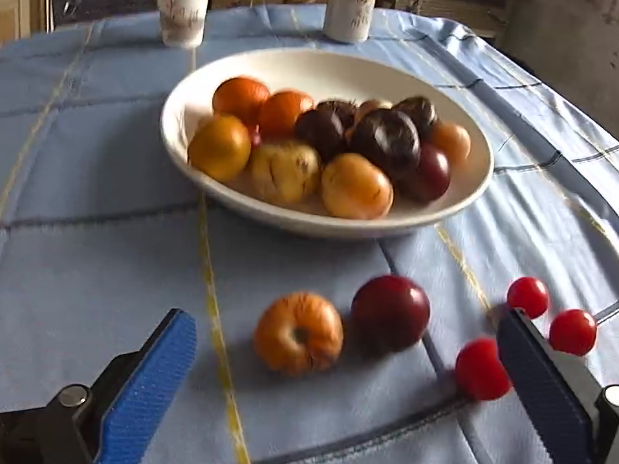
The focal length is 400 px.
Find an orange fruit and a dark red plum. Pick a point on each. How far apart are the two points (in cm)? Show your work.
Orange fruit: pixel (298, 332), depth ≈ 16.6 cm
Dark red plum: pixel (390, 312), depth ≈ 17.8 cm
Difference across the image ≈ 4.2 cm
Depth difference = 17.8 - 16.6 = 1.2 cm
Total distance = √(difference across the image² + depth difference²) = √(4.2² + 1.2²) = 4.4 cm
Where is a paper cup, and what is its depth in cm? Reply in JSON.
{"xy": [184, 10], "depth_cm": 40.2}
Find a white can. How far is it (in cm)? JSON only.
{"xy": [350, 8], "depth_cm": 48.6}
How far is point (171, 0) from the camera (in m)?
0.39
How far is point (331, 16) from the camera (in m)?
0.50
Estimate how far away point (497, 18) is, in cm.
155.4
